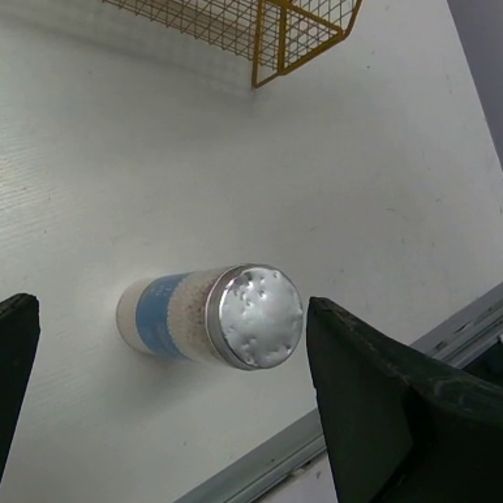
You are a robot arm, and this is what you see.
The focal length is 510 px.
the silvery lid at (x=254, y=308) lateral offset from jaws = right 4.0 cm
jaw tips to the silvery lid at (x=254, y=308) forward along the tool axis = 6.7 cm
